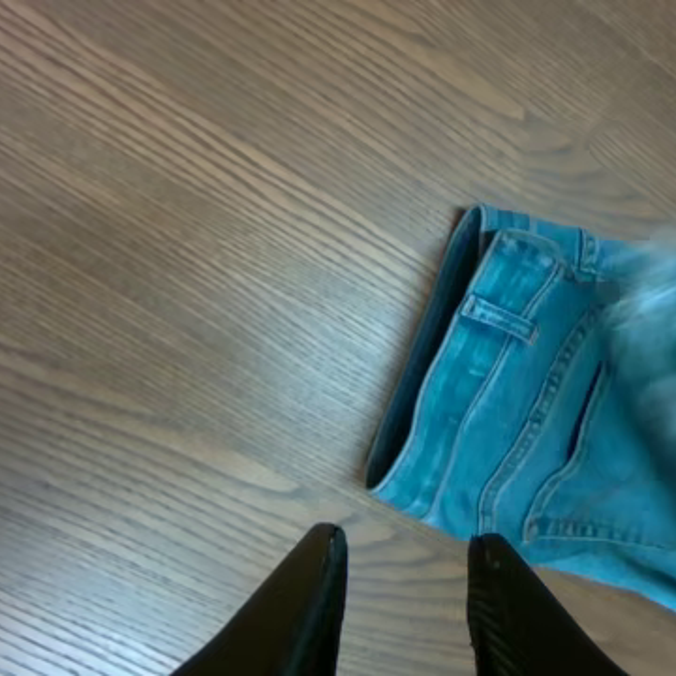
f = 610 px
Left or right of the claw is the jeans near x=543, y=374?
Right
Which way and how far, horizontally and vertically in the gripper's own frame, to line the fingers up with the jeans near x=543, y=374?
Right 8.4 centimetres and down 11.7 centimetres
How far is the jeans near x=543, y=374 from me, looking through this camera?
38.6 centimetres
